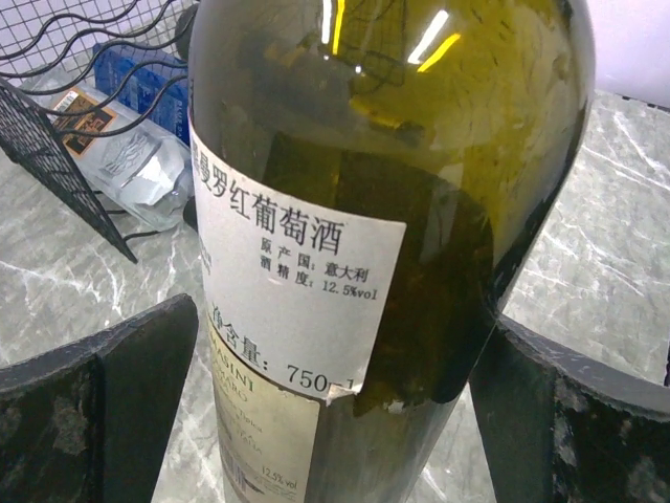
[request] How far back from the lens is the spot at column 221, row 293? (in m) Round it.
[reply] The camera is 0.09 metres from the spot at column 221, row 293.
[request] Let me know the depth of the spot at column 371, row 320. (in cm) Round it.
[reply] 8 centimetres or so.
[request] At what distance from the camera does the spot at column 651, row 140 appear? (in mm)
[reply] It's roughly 472 millimetres from the lens.
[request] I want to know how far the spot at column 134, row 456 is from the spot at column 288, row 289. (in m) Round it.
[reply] It's about 0.06 metres.
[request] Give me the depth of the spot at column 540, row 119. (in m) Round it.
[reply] Approximately 0.07 metres.
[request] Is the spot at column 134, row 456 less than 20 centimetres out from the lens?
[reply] Yes.
